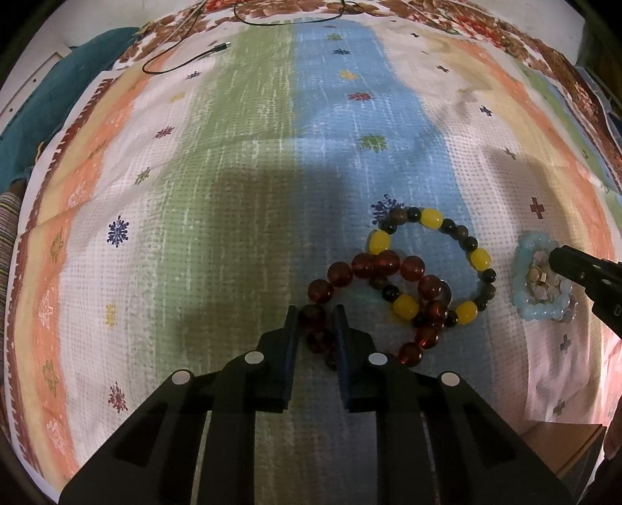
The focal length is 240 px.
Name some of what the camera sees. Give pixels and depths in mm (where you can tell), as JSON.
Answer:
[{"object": "yellow-and-dark bead bracelet", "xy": [432, 220]}, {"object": "striped cloth", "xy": [241, 163], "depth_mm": 148}, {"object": "dark red bead bracelet", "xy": [383, 264]}]

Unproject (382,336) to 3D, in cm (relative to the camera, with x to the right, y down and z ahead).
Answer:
(3.4, 4.1, 11.4)

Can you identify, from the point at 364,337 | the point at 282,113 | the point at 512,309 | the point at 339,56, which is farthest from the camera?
the point at 339,56

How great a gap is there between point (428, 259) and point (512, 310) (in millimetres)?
72

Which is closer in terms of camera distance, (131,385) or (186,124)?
(131,385)

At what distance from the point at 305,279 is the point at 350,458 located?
0.10 metres

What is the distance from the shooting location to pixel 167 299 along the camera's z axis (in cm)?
11.7

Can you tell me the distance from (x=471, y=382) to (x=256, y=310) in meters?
0.13

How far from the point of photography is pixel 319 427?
97 millimetres

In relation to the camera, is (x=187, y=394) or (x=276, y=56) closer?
(x=187, y=394)

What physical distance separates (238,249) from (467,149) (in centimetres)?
18.6

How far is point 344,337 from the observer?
0.294 ft

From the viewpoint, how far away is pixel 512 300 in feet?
0.37

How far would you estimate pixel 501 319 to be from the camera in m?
0.11

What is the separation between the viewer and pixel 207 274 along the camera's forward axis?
123 mm

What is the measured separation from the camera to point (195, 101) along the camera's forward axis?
18.5 centimetres

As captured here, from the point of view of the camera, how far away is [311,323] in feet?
0.38

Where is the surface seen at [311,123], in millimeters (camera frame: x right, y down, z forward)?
(-3, -101, 162)
